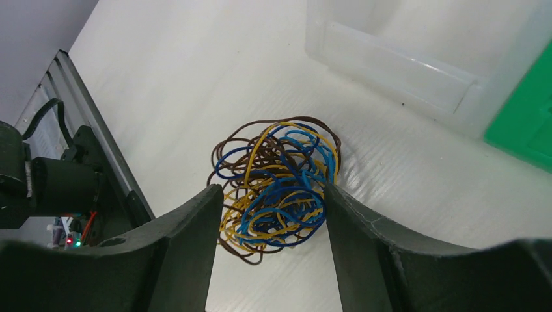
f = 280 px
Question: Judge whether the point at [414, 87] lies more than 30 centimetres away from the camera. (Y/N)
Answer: N.

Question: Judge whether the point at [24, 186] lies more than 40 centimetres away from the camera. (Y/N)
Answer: N.

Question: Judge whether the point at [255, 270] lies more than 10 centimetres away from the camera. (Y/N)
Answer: Y.

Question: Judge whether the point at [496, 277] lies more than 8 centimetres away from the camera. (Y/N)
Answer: N.

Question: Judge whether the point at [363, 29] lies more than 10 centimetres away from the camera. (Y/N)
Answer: Y.

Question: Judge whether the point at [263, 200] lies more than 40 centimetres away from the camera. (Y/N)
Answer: N.

